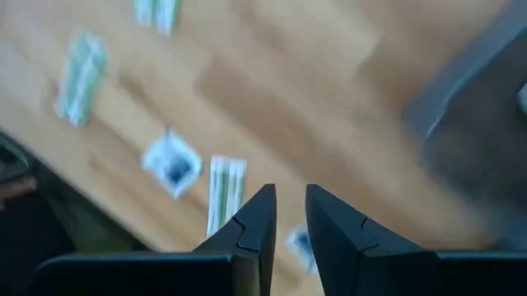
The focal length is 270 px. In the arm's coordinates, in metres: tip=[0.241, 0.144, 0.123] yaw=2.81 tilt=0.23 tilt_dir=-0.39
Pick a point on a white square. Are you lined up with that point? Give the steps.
White square: pixel (174, 163)
Spot straight below the gripper: (317, 118)
Offset right in the image ≈ -0.145 m
Offset up in the image ≈ -0.054 m
Image right, in the arm's axes = (cos(yaw), sin(yaw)) = (cos(2.81), sin(2.81)) = (-0.946, 0.326)
Image up, in the arm's axes = (-sin(yaw), cos(yaw)) = (-0.326, -0.946)
Move = offset right × image right + offset up × image up = -0.145 × (-0.946, 0.326) + (-0.054) × (-0.326, -0.946) = (0.155, 0.004) m
Goal = tip + move = (0.241, 0.144) + (0.155, 0.004) = (0.396, 0.148) m
Length of the move = √(0.155² + 0.004²) = 0.155 m
Lined up (within 0.02 m)? 0.155 ≥ 0.02, so no
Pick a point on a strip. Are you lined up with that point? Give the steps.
Strip: pixel (221, 193)
Spot straight below the gripper: (317, 118)
Offset right in the image ≈ -0.095 m
Offset up in the image ≈ -0.086 m
Image right, in the arm's axes = (cos(yaw), sin(yaw)) = (cos(2.81), sin(2.81)) = (-0.946, 0.326)
Image up, in the arm's axes = (-sin(yaw), cos(yaw)) = (-0.326, -0.946)
Move = offset right × image right + offset up × image up = -0.095 × (-0.946, 0.326) + (-0.086) × (-0.326, -0.946) = (0.118, 0.050) m
Goal = tip + move = (0.241, 0.144) + (0.118, 0.050) = (0.359, 0.194) m
Length of the move = √(0.118² + 0.050²) = 0.128 m
Lined up (within 0.02 m)? 0.128 ≥ 0.02, so no
